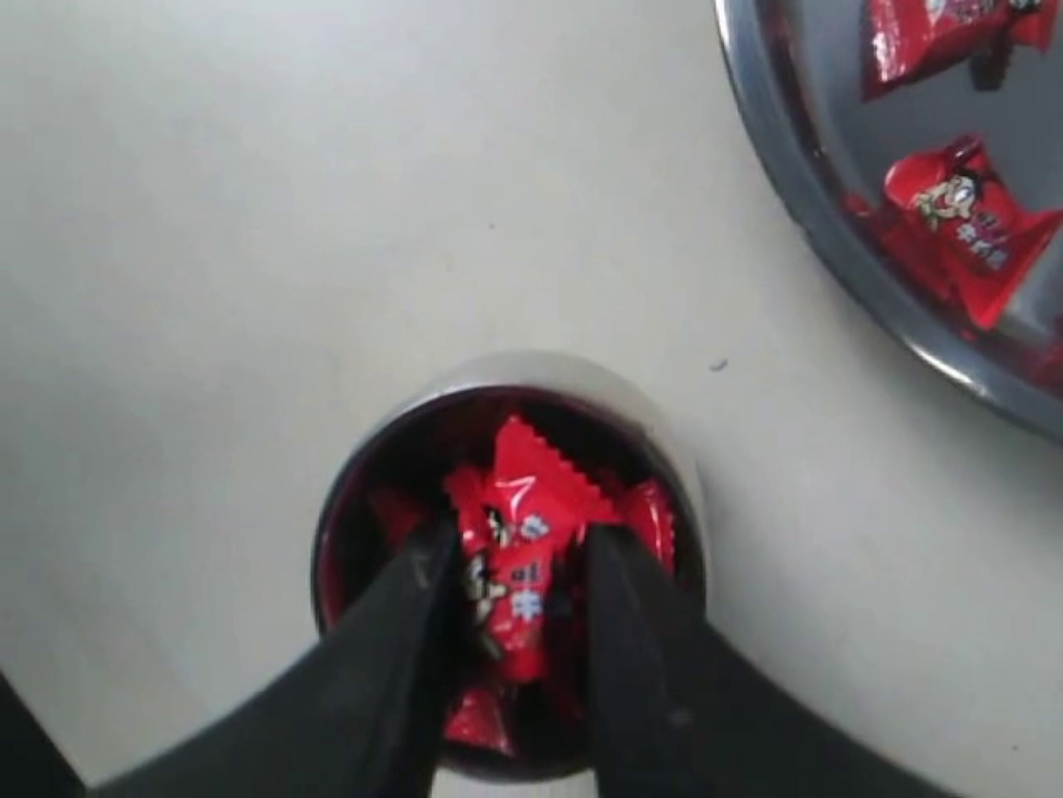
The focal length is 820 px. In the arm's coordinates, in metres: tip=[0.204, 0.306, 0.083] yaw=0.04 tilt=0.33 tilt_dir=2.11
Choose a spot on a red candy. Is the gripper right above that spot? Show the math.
Red candy: pixel (920, 37)
Where the gripper would land: (525, 582)
Error right in the picture ≈ 0.075 m
Error up in the picture ≈ 0.103 m
Picture right, in the arm's axes = (cos(yaw), sin(yaw)) = (cos(0.04), sin(0.04)) = (0.999, 0.040)
Picture up, in the arm's axes = (-sin(yaw), cos(yaw)) = (-0.040, 0.999)
Move = error right × picture right + error up × picture up = 0.075 × (0.999, 0.040) + 0.103 × (-0.040, 0.999) = (0.071, 0.106) m
Target = tip + move = (0.204, 0.306) + (0.071, 0.106) = (0.275, 0.412) m
Distance to move = √(0.071² + 0.106²) = 0.128 m
Lined up (within 0.02 m)? 0.128 ≥ 0.02, so no
